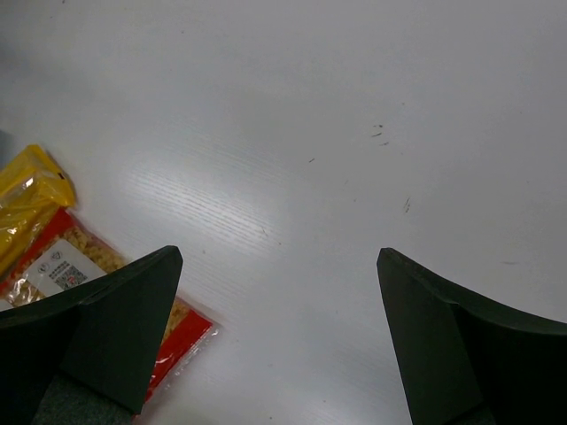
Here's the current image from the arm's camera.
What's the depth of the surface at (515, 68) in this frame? 0.406 meters
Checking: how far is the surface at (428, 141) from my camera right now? 0.397 meters
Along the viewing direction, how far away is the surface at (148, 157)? 0.419 meters
